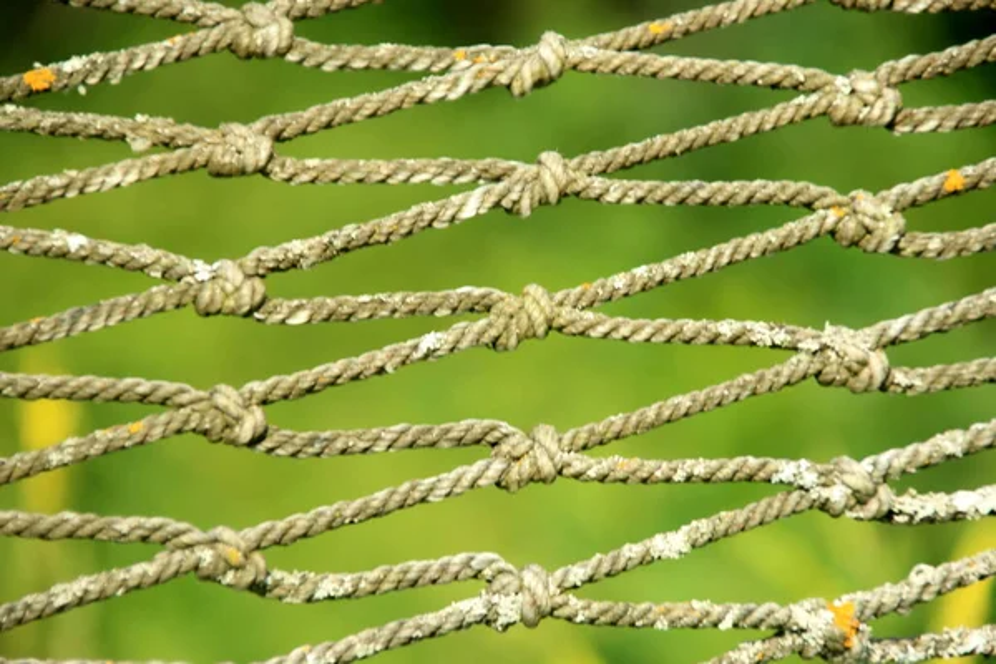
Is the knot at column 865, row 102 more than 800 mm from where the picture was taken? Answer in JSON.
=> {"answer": false}
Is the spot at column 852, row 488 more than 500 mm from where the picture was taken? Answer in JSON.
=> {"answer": false}
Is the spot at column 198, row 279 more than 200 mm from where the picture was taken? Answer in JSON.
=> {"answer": true}
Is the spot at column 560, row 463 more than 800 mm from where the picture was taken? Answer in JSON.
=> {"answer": false}
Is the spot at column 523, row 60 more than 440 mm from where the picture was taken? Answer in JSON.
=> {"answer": false}
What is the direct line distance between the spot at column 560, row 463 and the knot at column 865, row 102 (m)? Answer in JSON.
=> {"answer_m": 0.094}
